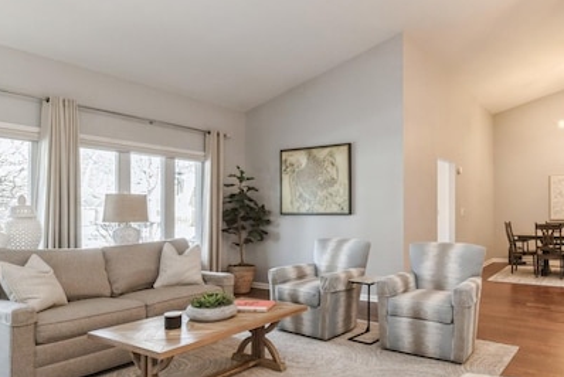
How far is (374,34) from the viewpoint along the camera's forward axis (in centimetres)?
525

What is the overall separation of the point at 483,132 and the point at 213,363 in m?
7.57

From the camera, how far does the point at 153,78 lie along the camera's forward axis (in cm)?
546

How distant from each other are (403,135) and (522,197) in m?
5.51

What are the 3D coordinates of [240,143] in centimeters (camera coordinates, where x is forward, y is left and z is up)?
(686, 59, 67)

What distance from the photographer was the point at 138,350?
2.58m

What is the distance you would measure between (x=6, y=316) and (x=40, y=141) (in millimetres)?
2164

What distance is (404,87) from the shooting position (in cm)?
531

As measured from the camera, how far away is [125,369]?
11.4ft

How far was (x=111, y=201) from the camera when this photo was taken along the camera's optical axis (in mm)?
4546

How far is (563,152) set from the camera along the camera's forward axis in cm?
858

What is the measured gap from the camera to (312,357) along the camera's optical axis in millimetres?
3474

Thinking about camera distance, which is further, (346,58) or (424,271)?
(346,58)

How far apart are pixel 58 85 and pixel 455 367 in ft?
14.9

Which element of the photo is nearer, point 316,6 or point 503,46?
point 316,6

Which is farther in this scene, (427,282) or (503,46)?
(503,46)

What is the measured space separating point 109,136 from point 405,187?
3457 millimetres

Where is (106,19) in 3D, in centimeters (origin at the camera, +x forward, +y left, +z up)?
(423, 152, 151)

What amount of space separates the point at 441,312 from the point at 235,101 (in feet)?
14.3

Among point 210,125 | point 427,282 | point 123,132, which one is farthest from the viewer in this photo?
point 210,125

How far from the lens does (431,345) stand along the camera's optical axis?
3291 mm

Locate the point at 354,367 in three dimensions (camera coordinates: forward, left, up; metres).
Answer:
(3.21, -0.55, -1.33)

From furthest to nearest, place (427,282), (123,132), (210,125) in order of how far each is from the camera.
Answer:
(210,125) → (123,132) → (427,282)
